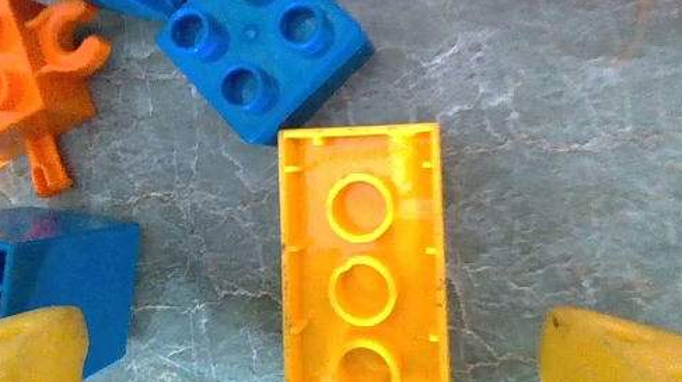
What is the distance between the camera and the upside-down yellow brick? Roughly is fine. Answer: Around 4 in.
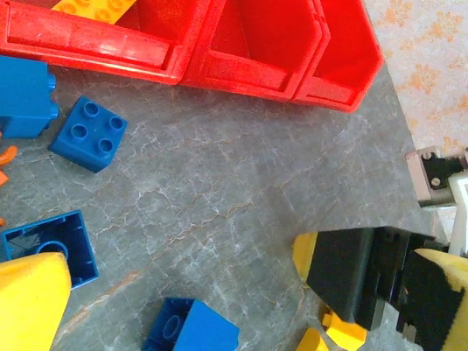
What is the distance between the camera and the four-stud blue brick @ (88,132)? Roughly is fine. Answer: Around 8 in.
